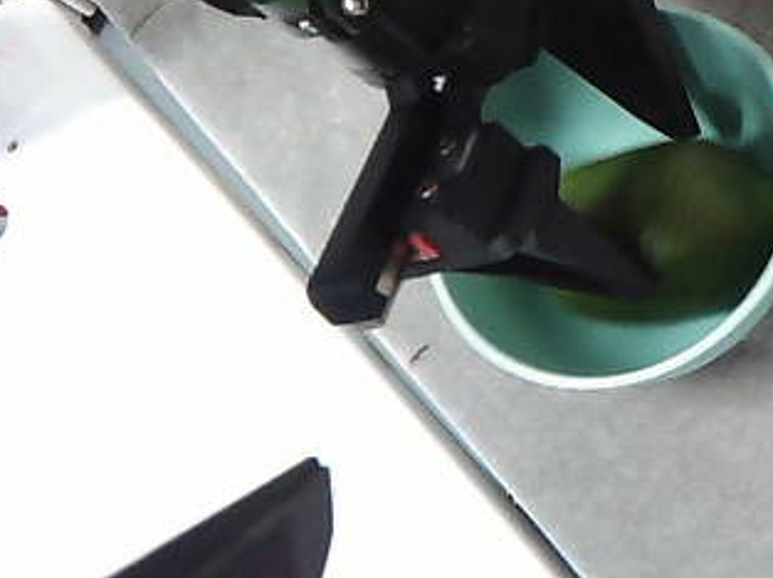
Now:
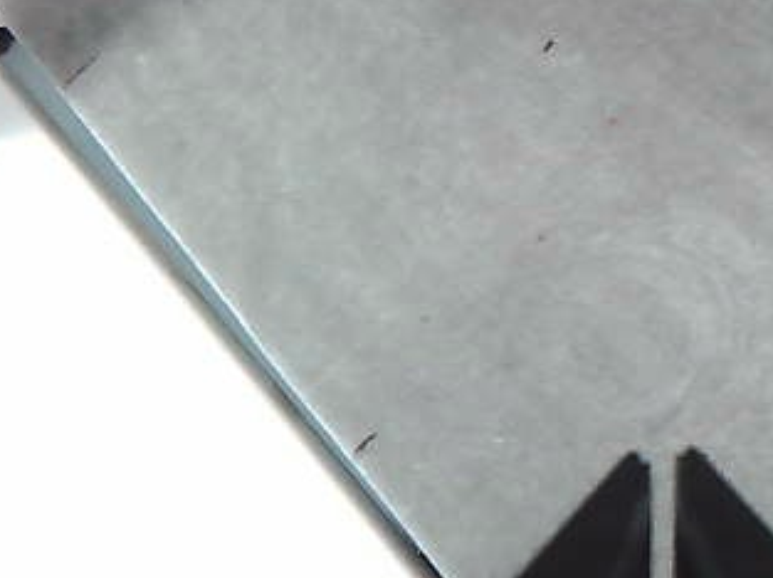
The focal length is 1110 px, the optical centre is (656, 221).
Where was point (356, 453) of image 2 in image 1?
[413, 364]
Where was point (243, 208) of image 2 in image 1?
[299, 139]
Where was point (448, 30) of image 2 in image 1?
out of view
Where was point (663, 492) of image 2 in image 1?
[703, 388]
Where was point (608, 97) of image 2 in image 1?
hidden
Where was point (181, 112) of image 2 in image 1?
[240, 52]
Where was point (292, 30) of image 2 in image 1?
out of view
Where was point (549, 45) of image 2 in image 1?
out of view
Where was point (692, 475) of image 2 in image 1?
on the gripper
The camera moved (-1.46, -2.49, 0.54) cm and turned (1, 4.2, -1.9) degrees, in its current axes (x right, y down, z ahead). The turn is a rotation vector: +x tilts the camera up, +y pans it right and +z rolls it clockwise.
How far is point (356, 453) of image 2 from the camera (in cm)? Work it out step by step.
Match in image 1: (413, 364)
Lens distortion: small
With the camera's turn undone = (413, 364) rotated by (-1, -4.2, 1.9) degrees = (320, 377)
Shift in y = 377 - 453 = -76 px
Pixels from centre = 377 - 221 = 156 px
Depth = (focal length * move down - pixels from centre * move ahead) / shift = (1110 * (-2.49) - 156 * 0.54) / (-76) = (-2763.9 - 84.24) / (-76) = -2848.14 / (-76) = 37.5 cm
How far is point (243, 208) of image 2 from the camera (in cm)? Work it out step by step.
Match in image 1: (299, 139)
Lens distortion: small
With the camera's turn undone = (299, 139) rotated by (-1, -4.2, 1.9) degrees = (210, 143)
Shift in y = 143 - 208 = -65 px
Pixels from centre = 143 - 221 = -78 px
Depth = (focal length * move down - pixels from centre * move ahead) / shift = (1110 * (-2.49) - (-78) * 0.54) / (-65) = (-2763.9 - (-42.12)) / (-65) = -2721.78 / (-65) = 41.9 cm
